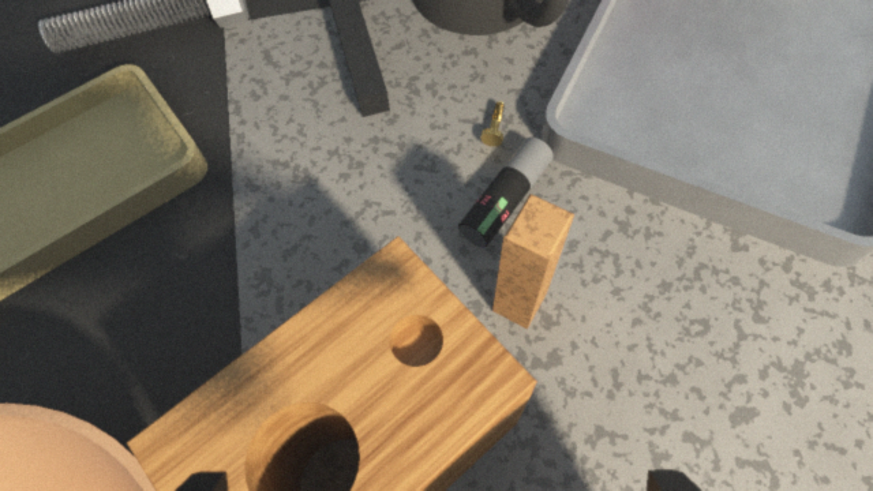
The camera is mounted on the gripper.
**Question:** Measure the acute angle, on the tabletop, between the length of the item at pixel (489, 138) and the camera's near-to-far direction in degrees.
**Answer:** Approx. 17°

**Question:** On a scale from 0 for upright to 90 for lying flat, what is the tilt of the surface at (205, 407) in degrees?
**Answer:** Approx. 90°

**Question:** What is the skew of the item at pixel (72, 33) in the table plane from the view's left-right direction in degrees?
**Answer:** Approx. 18°

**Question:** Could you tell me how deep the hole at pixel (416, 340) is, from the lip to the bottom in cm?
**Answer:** Approx. 0.9 centimeters

